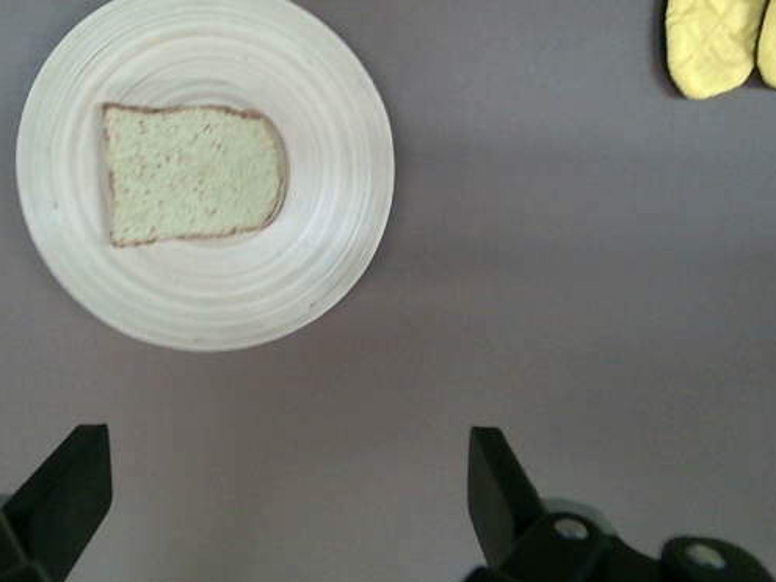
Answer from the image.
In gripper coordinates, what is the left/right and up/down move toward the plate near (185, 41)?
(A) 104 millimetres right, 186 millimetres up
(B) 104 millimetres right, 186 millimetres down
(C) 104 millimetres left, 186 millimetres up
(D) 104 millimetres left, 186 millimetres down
C
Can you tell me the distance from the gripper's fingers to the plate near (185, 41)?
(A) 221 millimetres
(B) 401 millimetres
B
